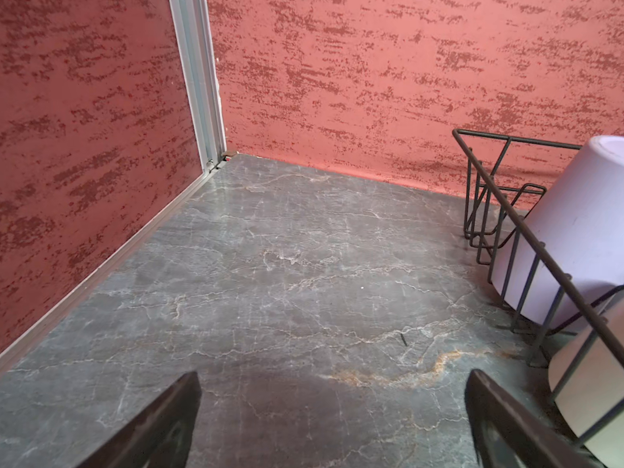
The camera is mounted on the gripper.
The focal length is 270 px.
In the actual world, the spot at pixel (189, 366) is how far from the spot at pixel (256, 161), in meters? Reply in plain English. Between the spot at pixel (189, 366) and the spot at pixel (256, 161), the distance is 0.313 m.
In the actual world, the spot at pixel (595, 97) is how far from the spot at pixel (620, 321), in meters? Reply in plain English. Between the spot at pixel (595, 97) and the spot at pixel (620, 321), the distance is 0.334 m.
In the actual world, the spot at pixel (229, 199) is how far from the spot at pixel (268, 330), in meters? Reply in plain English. Between the spot at pixel (229, 199) and the spot at pixel (268, 330), the distance is 0.192 m.
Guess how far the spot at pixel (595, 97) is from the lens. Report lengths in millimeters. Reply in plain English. The estimated depth of the spot at pixel (595, 97) from the camera is 316 mm.
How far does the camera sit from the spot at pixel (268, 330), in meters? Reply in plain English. Measured from the camera, the spot at pixel (268, 330) is 0.229 m away.
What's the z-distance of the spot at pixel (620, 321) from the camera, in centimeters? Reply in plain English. From where the picture was taken, the spot at pixel (620, 321) is about 13.8 cm away.
